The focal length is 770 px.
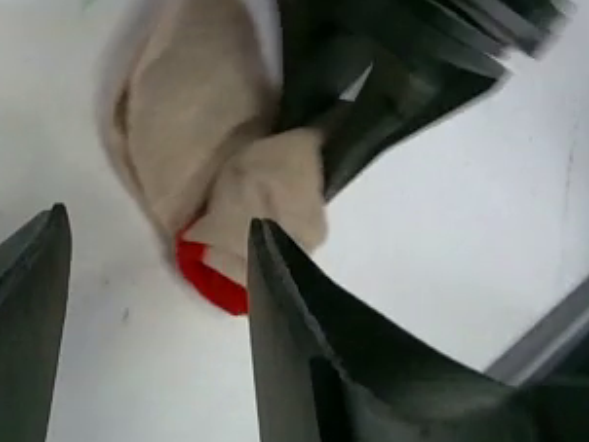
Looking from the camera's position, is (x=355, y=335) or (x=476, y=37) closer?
(x=355, y=335)

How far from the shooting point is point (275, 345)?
10.7 centimetres

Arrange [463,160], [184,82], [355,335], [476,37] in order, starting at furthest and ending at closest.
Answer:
[463,160]
[184,82]
[476,37]
[355,335]

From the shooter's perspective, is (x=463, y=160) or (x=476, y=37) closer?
(x=476, y=37)

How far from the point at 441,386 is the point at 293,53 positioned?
184mm

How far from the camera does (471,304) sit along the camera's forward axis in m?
0.405

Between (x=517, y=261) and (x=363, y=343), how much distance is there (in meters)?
0.368

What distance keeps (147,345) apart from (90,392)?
26 millimetres

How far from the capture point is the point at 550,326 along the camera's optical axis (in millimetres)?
458

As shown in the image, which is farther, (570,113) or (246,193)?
(570,113)

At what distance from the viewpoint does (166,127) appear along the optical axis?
259 mm

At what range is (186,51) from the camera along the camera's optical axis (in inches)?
10.38

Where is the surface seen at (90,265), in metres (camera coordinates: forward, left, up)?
(0.246, 0.067, -0.015)

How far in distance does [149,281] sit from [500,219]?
231 mm

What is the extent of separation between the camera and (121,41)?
0.837ft

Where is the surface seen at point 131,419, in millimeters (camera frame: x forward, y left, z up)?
(257, 55, -66)

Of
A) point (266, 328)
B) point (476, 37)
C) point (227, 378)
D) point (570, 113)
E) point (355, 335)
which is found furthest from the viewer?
point (570, 113)

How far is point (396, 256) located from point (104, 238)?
0.515ft

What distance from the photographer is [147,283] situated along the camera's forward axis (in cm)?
26.2

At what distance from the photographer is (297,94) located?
10.12 inches

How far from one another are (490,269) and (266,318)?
31.8cm

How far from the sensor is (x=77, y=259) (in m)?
0.242

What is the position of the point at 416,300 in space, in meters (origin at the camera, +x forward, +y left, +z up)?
(0.373, -0.055, -0.036)
